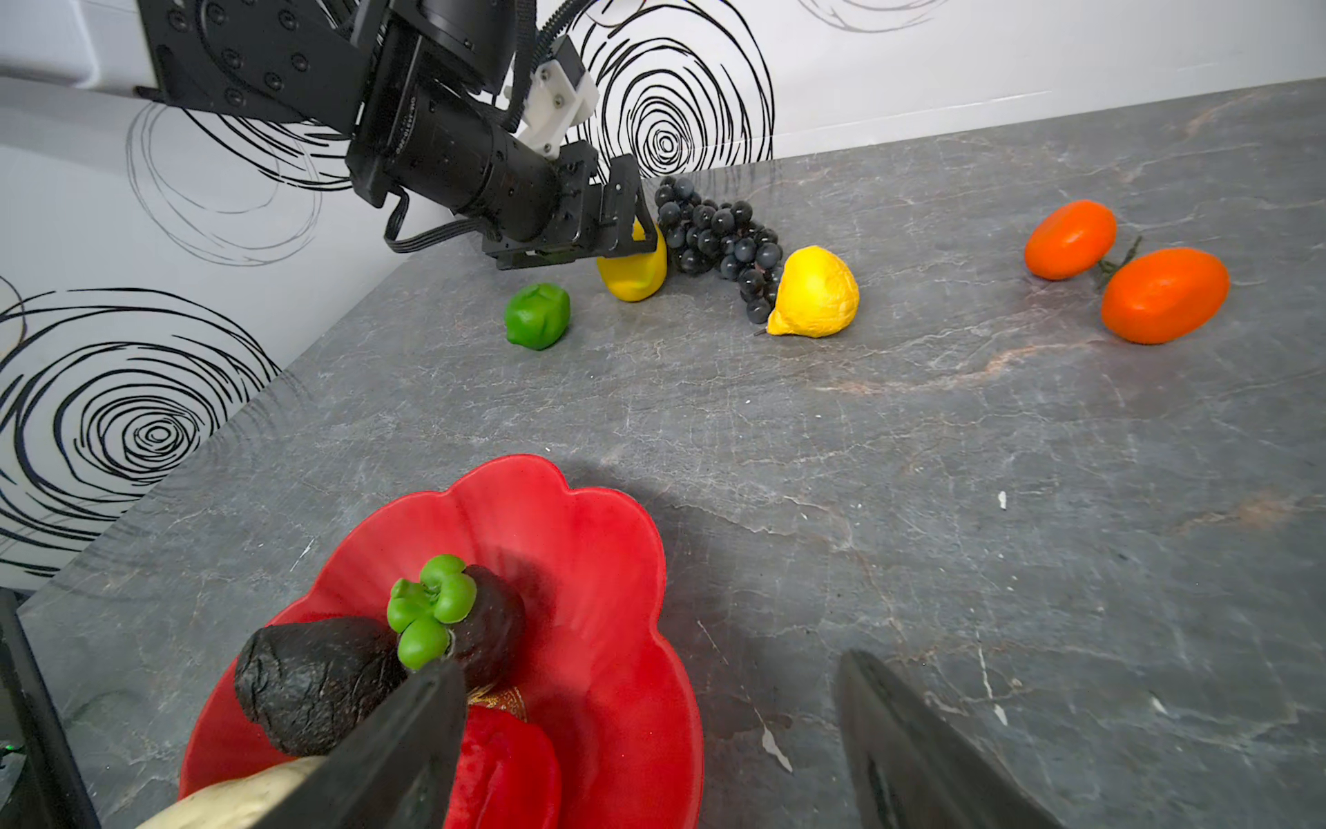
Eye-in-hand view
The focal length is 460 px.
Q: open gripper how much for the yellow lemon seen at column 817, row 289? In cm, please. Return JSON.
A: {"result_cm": 5.1}
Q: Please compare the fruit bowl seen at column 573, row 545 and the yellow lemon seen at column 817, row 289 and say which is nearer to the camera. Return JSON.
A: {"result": "fruit bowl"}
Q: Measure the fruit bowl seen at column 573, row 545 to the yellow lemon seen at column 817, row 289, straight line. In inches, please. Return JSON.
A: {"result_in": 8.2}
